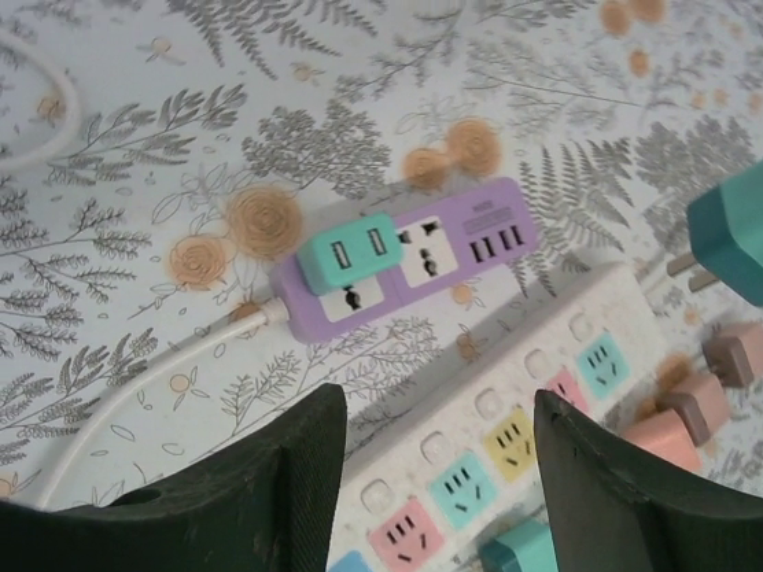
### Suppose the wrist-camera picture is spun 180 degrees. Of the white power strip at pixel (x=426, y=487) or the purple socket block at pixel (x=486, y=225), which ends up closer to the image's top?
The white power strip.

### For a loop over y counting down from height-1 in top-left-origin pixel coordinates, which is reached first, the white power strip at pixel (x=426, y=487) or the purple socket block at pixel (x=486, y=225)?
The white power strip.

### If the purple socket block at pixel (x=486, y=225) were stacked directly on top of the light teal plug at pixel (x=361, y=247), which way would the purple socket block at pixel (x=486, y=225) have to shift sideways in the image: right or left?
Left.

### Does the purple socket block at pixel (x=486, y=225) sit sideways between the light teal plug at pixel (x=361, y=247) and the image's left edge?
No.

